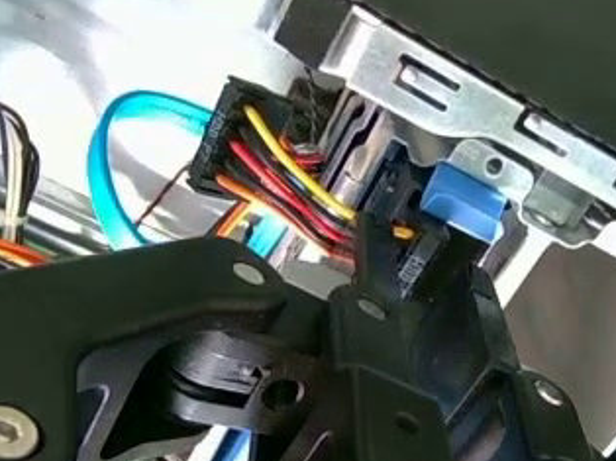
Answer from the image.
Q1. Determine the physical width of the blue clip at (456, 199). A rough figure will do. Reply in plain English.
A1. To fit around the blue clip at (456, 199), the fingers should spread 1 cm.

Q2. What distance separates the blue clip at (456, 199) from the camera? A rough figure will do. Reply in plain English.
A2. In this image, the depth of the blue clip at (456, 199) is roughly 15 cm.

